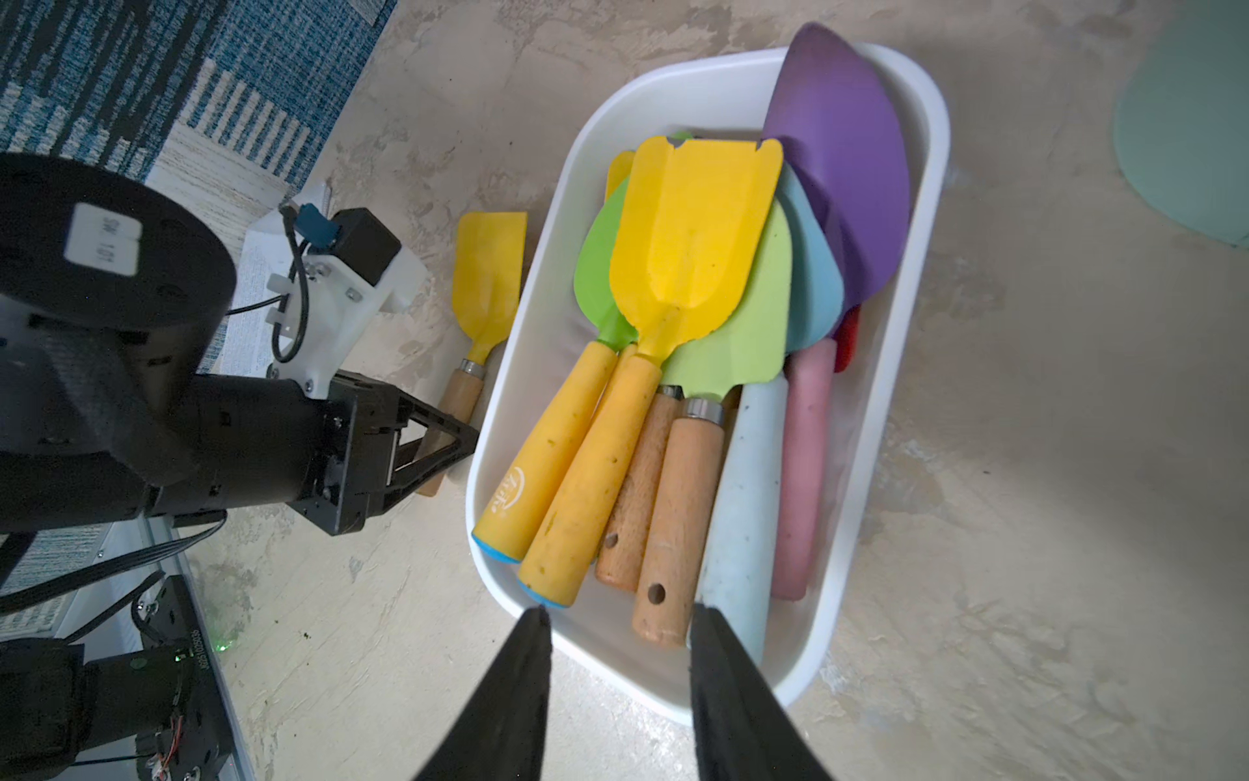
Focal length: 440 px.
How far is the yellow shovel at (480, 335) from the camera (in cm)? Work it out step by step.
True span ≈ 13.6 cm
Edge pixels: (471, 416), (494, 213)
Span in the image = √((494 - 471)² + (416 - 213)²) = 204 px
Depth = focal length × true span / span in the image = 440 × 13.6 / 204 = 29.3 cm
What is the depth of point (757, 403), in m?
0.177
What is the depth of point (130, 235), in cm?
13.4
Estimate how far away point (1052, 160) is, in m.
0.189
